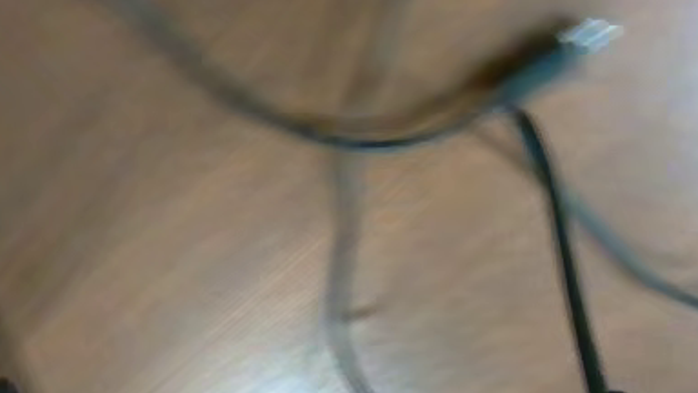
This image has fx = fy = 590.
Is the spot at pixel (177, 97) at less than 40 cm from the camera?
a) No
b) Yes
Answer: b)
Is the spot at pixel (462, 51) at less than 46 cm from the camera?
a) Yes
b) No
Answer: a)
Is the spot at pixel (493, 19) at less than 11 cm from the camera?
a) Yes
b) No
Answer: b)
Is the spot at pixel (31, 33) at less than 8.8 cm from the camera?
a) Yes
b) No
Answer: b)
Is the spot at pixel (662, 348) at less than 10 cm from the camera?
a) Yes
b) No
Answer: b)
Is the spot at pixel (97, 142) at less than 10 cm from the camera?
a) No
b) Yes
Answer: a)
